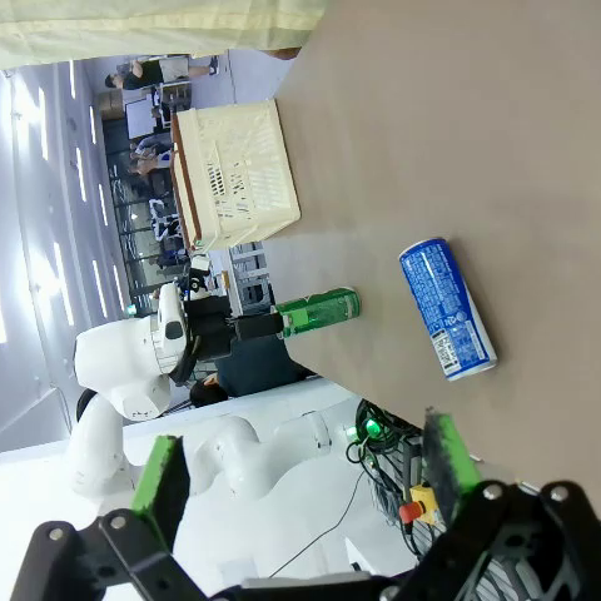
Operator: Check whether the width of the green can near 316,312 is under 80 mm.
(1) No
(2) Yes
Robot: (2) Yes
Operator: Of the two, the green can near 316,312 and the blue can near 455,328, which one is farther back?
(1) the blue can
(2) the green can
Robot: (2) the green can
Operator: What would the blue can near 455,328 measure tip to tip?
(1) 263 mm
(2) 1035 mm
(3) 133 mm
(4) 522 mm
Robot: (3) 133 mm
